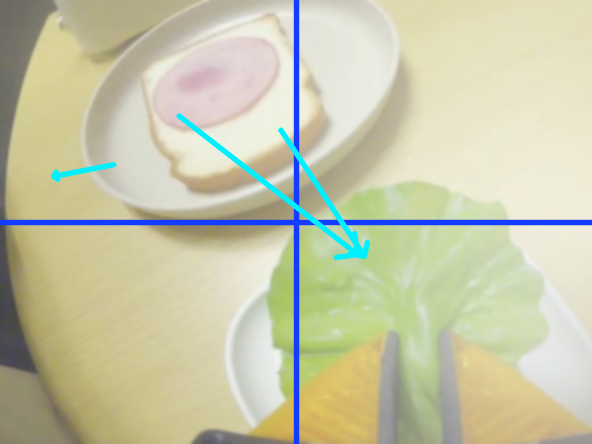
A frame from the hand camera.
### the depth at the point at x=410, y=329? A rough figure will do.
13 cm.

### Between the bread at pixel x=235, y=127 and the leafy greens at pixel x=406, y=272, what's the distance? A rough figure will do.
12 cm.

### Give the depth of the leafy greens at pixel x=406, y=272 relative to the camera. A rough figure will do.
15 cm.

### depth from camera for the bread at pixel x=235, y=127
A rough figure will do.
20 cm.

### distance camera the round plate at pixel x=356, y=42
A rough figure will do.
24 cm.

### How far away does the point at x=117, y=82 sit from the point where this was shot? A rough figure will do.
25 cm.

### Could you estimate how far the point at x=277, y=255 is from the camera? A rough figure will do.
20 cm.

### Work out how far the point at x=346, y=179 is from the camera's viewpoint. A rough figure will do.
21 cm.

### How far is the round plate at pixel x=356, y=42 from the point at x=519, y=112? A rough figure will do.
12 cm.

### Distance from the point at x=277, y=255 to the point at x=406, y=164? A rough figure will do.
9 cm.

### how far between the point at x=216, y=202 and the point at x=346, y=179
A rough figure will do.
7 cm.

